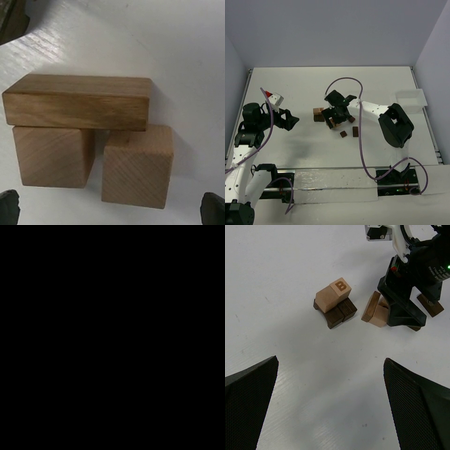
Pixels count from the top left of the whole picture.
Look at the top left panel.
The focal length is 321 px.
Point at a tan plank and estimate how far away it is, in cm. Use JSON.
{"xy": [76, 100], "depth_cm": 12.7}
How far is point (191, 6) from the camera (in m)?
0.132
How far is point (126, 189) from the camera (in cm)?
14.4
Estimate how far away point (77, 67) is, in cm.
15.0
